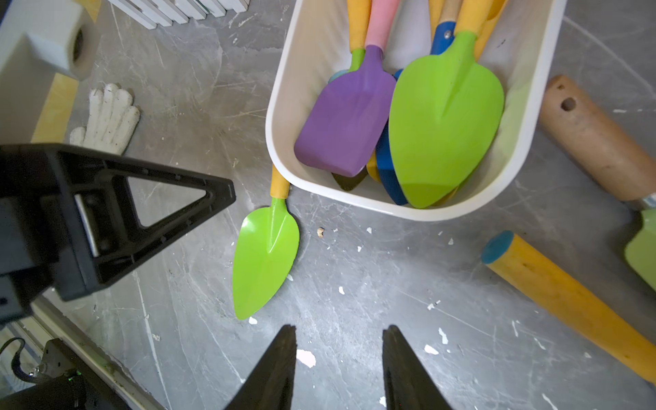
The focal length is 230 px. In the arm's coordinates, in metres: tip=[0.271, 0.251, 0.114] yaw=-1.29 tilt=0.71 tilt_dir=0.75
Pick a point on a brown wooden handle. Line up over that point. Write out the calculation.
Brown wooden handle: at (586, 133)
Where the gripper would land: (379, 291)
Offset right in the image ≈ 0.127 m
Offset up in the image ≈ 0.097 m
Image right, in the arm's axes = (cos(yaw), sin(yaw)) = (cos(-1.29), sin(-1.29)) = (0.277, -0.961)
Image up, in the arm's axes = (-sin(yaw), cos(yaw)) = (0.961, 0.277)
Move = offset right × image right + offset up × image up = 0.127 × (0.277, -0.961) + 0.097 × (0.961, 0.277) = (0.128, -0.095) m
New position = tip + move = (0.271, 0.251) + (0.128, -0.095) = (0.399, 0.156) m
Length of the move = √(0.128² + (-0.095)²) = 0.159 m
Lined up to begin with (within 0.02 m)? 0.159 ≥ 0.02, so no
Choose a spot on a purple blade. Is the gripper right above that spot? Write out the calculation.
Purple blade: at (344, 124)
Where the gripper would land: (379, 291)
Offset right in the image ≈ -0.019 m
Offset up in the image ≈ 0.124 m
Image right, in the arm's axes = (cos(yaw), sin(yaw)) = (cos(-1.29), sin(-1.29)) = (0.277, -0.961)
Image up, in the arm's axes = (-sin(yaw), cos(yaw)) = (0.961, 0.277)
Move = offset right × image right + offset up × image up = -0.019 × (0.277, -0.961) + 0.124 × (0.961, 0.277) = (0.114, 0.053) m
New position = tip + move = (0.271, 0.251) + (0.114, 0.053) = (0.385, 0.304) m
Length of the move = √(0.114² + 0.053²) = 0.126 m
Lined up (within 0.02 m)? 0.126 ≥ 0.02, so no
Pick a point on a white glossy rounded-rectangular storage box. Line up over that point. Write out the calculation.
White glossy rounded-rectangular storage box: at (317, 58)
Where the gripper would land: (379, 291)
Offset right in the image ≈ -0.043 m
Offset up in the image ≈ 0.184 m
Image right, in the arm's axes = (cos(yaw), sin(yaw)) = (cos(-1.29), sin(-1.29)) = (0.277, -0.961)
Image up, in the arm's axes = (-sin(yaw), cos(yaw)) = (0.961, 0.277)
Move = offset right × image right + offset up × image up = -0.043 × (0.277, -0.961) + 0.184 × (0.961, 0.277) = (0.165, 0.092) m
New position = tip + move = (0.271, 0.251) + (0.165, 0.092) = (0.436, 0.343) m
Length of the move = √(0.165² + 0.092²) = 0.189 m
Lined up to begin with (within 0.02 m)? 0.189 ≥ 0.02, so no
